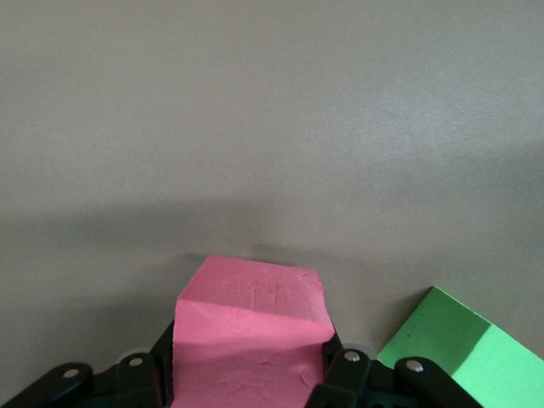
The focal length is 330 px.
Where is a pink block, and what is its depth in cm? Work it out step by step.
Location: (252, 327)
Endpoints: (174, 331), (332, 335)
Span in the image = √((332 − 174)² + (335 − 331)²) = 158 px
Actual span ≈ 6.0 cm
Distance from the camera = focal length × actual span / span in the image = 330 × 6.0 / 158 = 12.5 cm
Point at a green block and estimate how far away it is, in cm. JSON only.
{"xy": [490, 365], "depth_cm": 16.2}
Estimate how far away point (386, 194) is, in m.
0.213
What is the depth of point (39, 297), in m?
0.220
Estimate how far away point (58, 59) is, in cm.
20.8
